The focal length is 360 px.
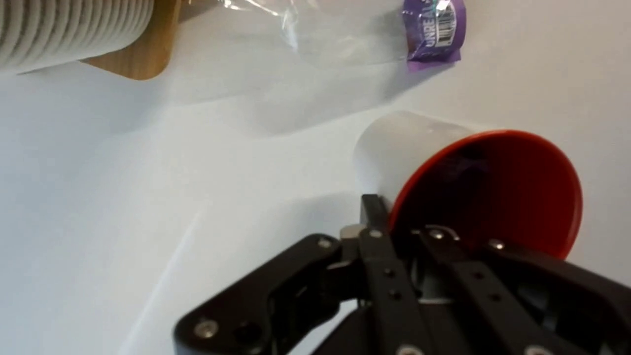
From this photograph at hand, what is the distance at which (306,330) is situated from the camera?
0.115 m

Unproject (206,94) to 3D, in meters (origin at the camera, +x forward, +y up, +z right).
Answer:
(0.294, 0.069, -0.091)

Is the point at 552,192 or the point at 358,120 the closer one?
the point at 552,192

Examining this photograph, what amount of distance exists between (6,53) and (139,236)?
0.215 meters

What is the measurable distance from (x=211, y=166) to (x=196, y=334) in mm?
251

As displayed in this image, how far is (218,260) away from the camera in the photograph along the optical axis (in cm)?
35.6

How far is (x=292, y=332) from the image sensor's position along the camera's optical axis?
0.105 m

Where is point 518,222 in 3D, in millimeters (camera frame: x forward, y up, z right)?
(185, -22, 103)

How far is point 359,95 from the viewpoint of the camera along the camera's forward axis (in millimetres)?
295

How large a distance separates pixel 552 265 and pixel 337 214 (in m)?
0.240

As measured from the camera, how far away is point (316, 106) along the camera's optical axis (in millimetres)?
298

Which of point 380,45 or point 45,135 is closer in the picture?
point 380,45

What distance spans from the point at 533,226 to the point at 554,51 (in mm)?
184

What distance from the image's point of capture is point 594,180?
33.3 cm

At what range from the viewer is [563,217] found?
16.1 cm

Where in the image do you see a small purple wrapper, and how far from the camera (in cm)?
(436,32), 25.7 cm

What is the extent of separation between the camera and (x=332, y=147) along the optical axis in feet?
1.030

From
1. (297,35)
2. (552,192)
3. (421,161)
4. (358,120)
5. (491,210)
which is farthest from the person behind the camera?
(358,120)
